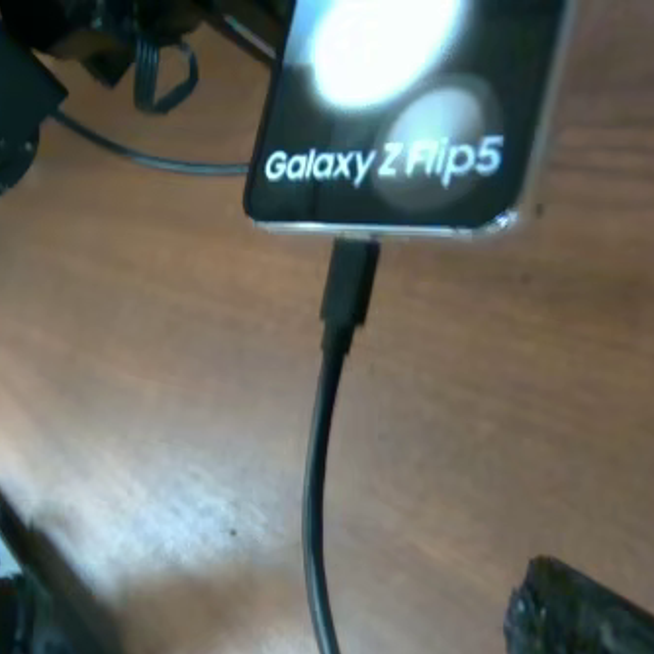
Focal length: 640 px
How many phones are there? Just one.
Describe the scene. A dark device with a glossy screen or cover lies on a brown wood-look surface, with a black cable plugged into its lower edge. Other dark objects and cables sit at the upper left, and dark shapes, probably the gripper's fingers, show at the bottom corners. Bright light reflects off the device and the surface.
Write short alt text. A phone plugged into a black cable on a brown wood-look surface.
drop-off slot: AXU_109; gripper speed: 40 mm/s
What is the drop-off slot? The drop-off slot is AXU_109.
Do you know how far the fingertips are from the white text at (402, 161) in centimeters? 8.4cm
